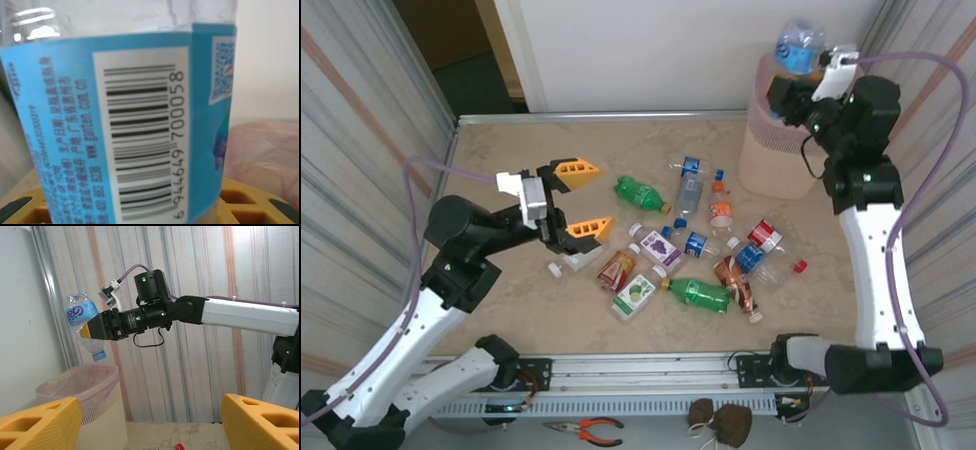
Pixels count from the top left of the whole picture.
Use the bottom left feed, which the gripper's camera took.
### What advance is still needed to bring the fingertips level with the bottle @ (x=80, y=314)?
34.6 cm more.

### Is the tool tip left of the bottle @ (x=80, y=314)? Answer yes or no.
No.

